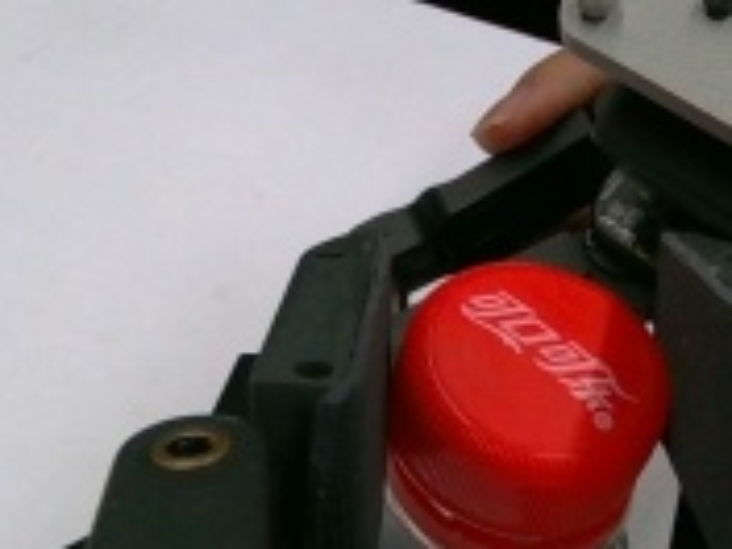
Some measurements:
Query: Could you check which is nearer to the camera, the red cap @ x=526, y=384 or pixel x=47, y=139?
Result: The red cap @ x=526, y=384.
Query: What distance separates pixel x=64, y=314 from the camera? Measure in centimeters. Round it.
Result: 34 centimeters.
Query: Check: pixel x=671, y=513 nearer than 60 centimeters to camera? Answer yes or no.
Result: Yes.
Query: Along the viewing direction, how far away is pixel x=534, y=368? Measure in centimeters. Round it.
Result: 10 centimeters.
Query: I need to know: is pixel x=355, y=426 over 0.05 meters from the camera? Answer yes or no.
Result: Yes.
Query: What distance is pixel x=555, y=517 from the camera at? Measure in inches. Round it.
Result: 4 inches.
